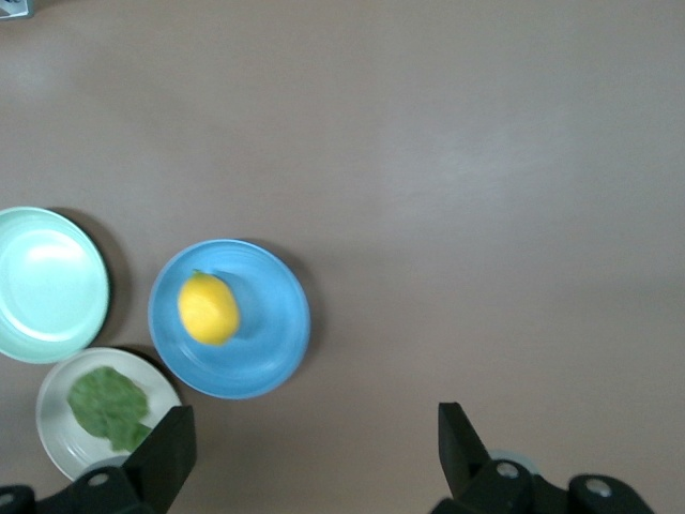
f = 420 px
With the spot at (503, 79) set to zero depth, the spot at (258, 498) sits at 8 cm.
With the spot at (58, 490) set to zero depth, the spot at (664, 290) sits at -9 cm.
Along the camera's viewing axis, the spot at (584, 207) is 48 cm out.
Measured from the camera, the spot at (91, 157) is 52 cm away.
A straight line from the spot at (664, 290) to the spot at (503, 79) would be 31 cm long.
